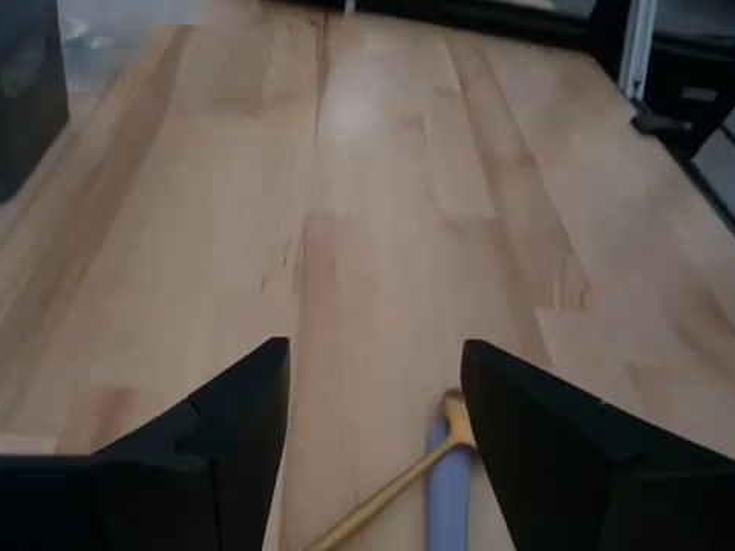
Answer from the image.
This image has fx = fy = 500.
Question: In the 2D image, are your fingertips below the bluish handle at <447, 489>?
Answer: No.

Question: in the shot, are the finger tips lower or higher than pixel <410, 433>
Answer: In the shot, the finger tips appear higher than pixel <410, 433>.

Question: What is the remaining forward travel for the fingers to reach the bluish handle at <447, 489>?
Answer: Estimated 71 mm.

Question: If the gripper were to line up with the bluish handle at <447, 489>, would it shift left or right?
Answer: Right, I think.

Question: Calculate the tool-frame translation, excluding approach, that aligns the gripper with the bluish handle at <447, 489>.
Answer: Move the gripper 36 mm to the right and 100 mm down.

